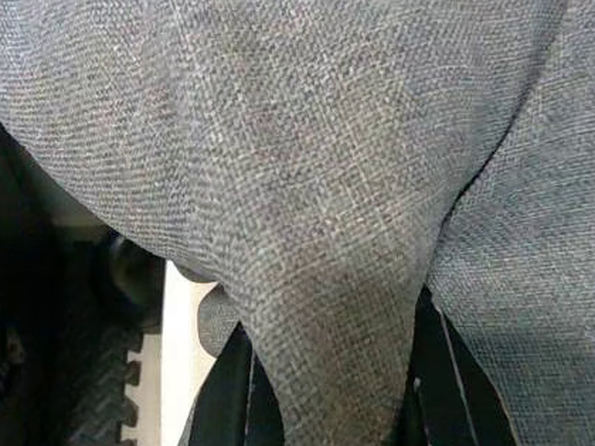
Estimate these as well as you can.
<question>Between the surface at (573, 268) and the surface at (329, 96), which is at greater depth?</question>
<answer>The surface at (573, 268)</answer>
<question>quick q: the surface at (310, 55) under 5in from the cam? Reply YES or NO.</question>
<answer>YES</answer>
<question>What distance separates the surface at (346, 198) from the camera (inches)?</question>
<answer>About 2.8in</answer>
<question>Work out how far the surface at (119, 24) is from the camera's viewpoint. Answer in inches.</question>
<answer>About 3.6in</answer>
